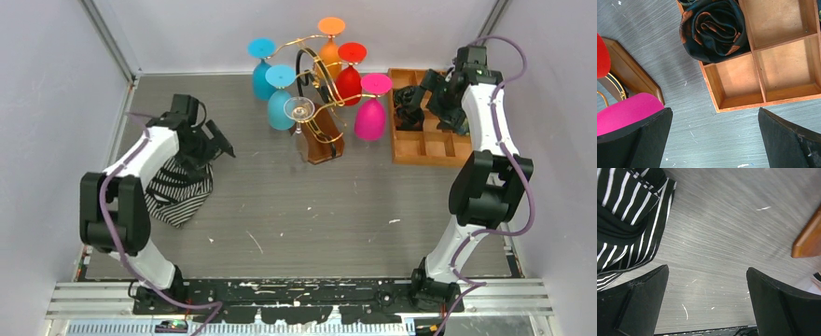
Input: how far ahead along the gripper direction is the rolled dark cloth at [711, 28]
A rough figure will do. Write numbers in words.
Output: one hundred thirty millimetres
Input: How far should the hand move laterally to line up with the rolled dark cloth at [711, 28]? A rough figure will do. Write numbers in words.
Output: six millimetres left
